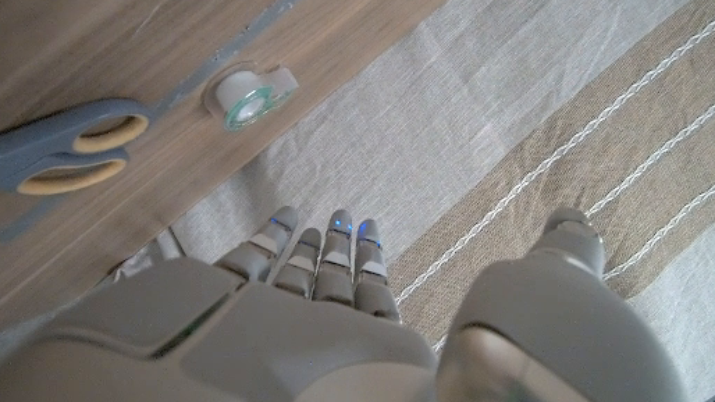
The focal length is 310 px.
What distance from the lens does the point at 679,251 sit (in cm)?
49.0

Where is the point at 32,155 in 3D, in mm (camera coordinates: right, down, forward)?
(-179, -22, 193)

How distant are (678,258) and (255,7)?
72.0 centimetres

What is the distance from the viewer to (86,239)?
1.188ft

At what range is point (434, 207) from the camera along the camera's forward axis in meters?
0.51

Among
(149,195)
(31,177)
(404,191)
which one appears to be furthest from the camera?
(404,191)

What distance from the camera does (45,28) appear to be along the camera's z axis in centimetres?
15.4

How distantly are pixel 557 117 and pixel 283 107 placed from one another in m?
0.43

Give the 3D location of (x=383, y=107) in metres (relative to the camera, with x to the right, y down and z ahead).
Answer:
(0.044, -0.136, 0.509)

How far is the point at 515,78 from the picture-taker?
49.6 cm

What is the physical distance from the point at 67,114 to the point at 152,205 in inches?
9.00

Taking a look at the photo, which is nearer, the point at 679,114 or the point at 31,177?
the point at 31,177

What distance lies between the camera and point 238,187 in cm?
52.7

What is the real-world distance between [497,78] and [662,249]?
0.40 meters

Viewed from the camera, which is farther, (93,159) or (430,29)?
(430,29)

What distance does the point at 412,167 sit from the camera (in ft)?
1.68

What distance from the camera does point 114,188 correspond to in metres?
0.31

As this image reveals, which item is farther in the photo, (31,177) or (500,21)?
(500,21)

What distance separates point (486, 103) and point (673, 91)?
0.32 m

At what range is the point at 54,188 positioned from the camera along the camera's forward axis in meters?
0.23

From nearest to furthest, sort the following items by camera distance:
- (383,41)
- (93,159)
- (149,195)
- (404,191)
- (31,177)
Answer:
(31,177) < (93,159) < (149,195) < (383,41) < (404,191)

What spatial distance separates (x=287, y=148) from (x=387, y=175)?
16.6 centimetres

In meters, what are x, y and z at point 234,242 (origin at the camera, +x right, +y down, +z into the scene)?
(-0.200, 0.066, 0.530)
